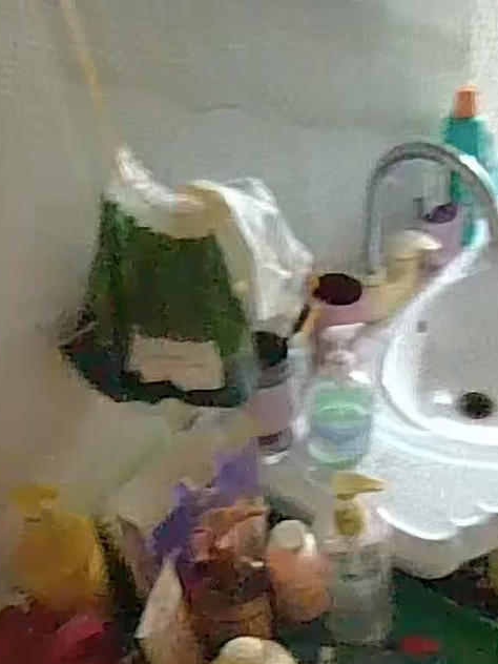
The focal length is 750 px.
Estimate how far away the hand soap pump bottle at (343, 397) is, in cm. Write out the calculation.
Opposite edges: (342, 325), (342, 470)
True span ≈ 17.4 cm
Span in pixels = 470 - 325 = 145 px
Depth = focal length × true span / span in pixels = 750 × 17.4 / 145 = 90.0 cm
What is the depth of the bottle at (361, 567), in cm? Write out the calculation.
Opposite edges: (351, 471), (365, 644)
True span ≈ 17.7 cm
Span in pixels = √((365 - 351)² + (644 - 471)²) = 174 px
Depth = focal length × true span / span in pixels = 750 × 17.7 / 174 = 76.3 cm
